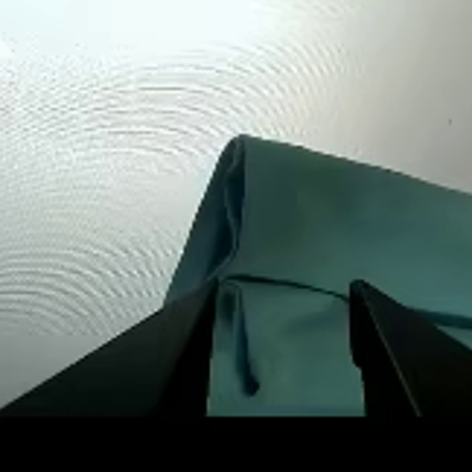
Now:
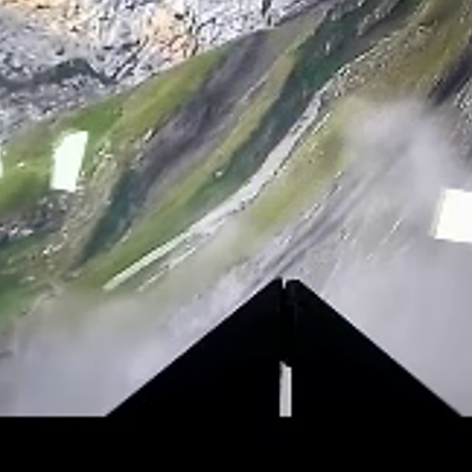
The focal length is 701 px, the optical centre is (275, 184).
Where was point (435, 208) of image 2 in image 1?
out of view
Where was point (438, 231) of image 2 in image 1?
out of view
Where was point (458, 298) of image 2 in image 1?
out of view
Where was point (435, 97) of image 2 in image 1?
out of view
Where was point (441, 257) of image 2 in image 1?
out of view
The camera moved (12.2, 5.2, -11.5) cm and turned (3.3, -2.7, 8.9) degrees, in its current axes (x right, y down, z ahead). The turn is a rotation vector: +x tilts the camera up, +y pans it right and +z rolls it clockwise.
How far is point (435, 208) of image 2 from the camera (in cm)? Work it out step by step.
Same point in image 1: out of view, so can't triangulate
Depth ≈ 47.4 cm
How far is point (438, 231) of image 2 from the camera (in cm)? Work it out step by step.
Same point in image 1: out of view, so can't triangulate
Depth ≈ 47.9 cm
